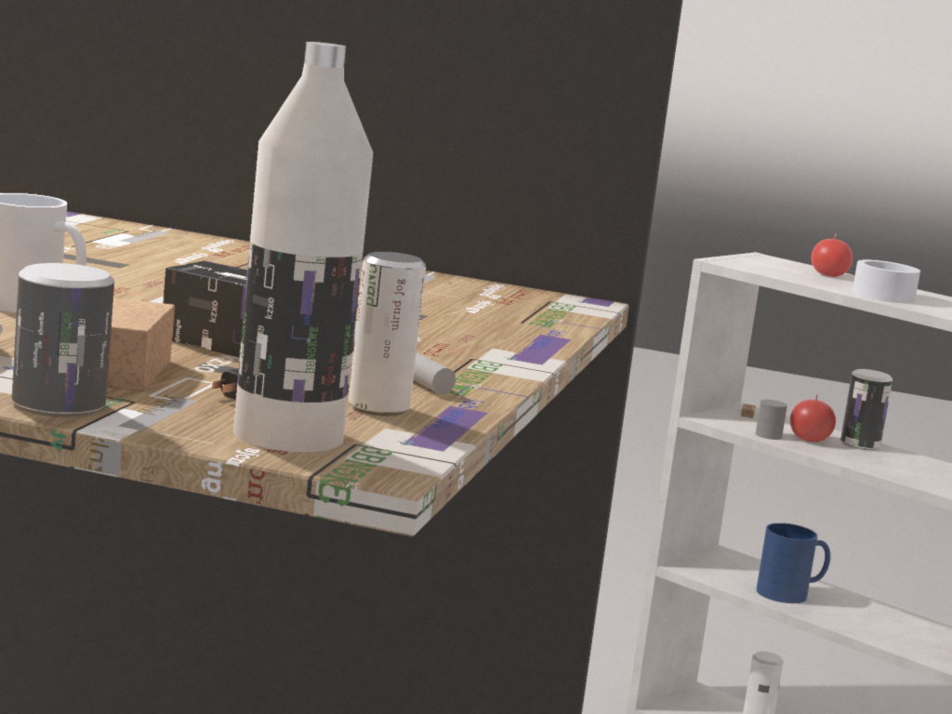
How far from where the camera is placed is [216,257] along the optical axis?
6.816ft

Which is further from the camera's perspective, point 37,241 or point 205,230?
point 205,230

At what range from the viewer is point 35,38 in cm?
223.7

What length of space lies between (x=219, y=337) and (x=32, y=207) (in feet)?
0.76

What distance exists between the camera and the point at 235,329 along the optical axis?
5.276 ft

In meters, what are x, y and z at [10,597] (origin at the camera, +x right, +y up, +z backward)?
(-0.650, -0.336, -2.409)

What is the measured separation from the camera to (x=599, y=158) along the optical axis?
2.08m

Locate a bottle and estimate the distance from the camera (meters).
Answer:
(304, 264), 1.305 meters

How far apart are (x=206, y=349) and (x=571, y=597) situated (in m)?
0.75

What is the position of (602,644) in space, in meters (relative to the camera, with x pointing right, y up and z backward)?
(0.245, -0.555, -3.323)

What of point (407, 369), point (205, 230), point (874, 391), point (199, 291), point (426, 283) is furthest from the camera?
point (874, 391)

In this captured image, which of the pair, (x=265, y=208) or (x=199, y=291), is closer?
(x=265, y=208)

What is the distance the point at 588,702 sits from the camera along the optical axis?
3.05 meters

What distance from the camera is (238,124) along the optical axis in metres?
2.19

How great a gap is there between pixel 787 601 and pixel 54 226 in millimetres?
1578

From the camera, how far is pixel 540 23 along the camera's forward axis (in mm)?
2062

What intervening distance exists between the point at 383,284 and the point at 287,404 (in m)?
0.16

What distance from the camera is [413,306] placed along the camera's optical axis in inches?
57.24
